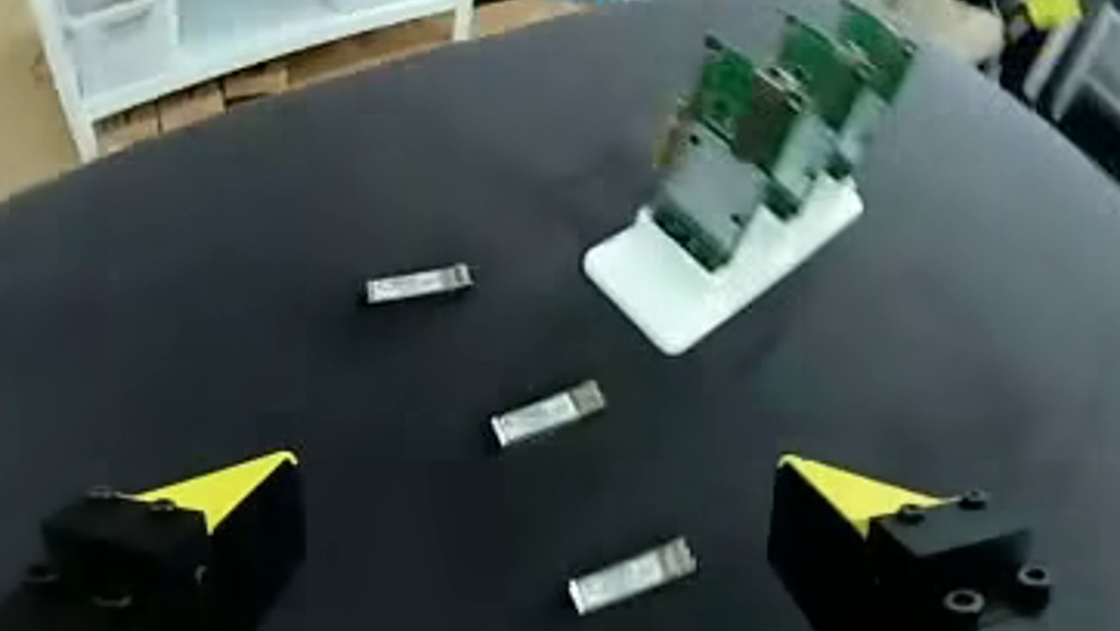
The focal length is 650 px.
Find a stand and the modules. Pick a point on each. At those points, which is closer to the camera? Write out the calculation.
Stand: pixel (716, 289), depth ≈ 38.0 cm
Modules: pixel (555, 412), depth ≈ 30.4 cm
Compare the depths: 30.4 < 38.0
Answer: modules
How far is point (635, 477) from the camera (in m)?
0.293
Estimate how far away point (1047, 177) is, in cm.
55.7
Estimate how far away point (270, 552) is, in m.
0.089
